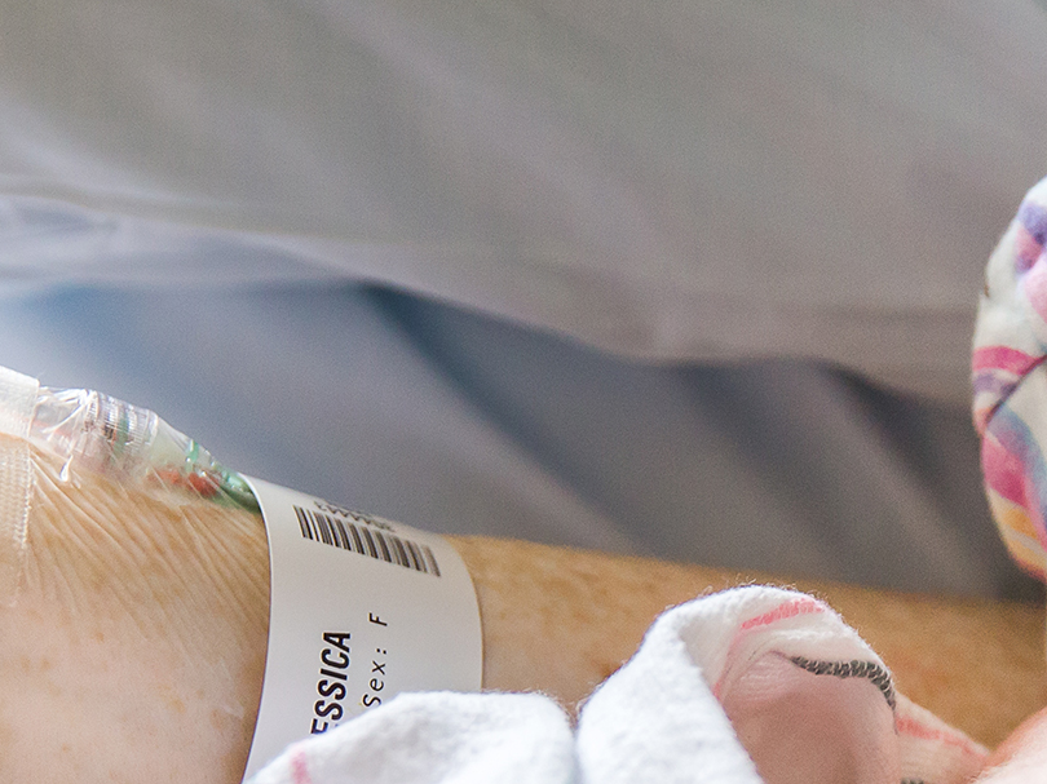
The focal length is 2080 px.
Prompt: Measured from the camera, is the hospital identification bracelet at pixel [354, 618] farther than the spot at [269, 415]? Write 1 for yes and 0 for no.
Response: 0

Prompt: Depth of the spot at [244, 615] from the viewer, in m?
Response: The camera is 0.256 m from the spot at [244, 615].

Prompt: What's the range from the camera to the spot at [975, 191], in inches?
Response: It's roughly 11.1 in from the lens.

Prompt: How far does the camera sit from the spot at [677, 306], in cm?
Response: It's roughly 28.9 cm from the lens.

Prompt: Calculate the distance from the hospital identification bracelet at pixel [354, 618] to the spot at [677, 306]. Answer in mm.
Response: Around 71 mm.

